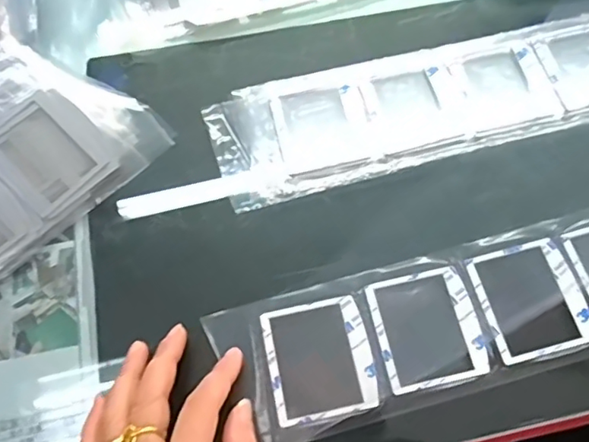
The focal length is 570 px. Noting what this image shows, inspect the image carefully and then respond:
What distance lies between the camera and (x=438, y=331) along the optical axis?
1.236ft

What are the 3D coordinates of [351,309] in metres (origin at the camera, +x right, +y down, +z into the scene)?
(0.035, 0.054, 0.349)

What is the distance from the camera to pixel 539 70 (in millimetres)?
398

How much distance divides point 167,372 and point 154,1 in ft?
0.95

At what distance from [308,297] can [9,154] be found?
0.22 meters

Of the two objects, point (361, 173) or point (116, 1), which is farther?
point (116, 1)

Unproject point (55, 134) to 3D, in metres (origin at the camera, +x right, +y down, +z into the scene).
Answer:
(-0.161, -0.059, 0.380)

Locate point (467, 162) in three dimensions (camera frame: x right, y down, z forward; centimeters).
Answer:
(11.7, -4.0, 38.1)

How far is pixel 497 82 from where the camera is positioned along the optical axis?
397mm

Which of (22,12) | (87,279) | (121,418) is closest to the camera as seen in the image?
(121,418)

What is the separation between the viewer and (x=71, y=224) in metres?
0.38

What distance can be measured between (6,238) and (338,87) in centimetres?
24.5

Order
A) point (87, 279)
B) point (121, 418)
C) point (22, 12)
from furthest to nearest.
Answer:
point (22, 12) → point (87, 279) → point (121, 418)

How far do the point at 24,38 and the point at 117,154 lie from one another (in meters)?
0.12

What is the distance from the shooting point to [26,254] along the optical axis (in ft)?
1.23

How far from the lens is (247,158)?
39.2cm

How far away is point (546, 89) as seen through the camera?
0.39 meters

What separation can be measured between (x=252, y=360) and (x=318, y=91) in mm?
190

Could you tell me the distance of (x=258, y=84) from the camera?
415 mm

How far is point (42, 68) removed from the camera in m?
0.39

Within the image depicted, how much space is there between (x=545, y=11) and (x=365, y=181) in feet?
0.67

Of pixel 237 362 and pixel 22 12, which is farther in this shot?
pixel 22 12
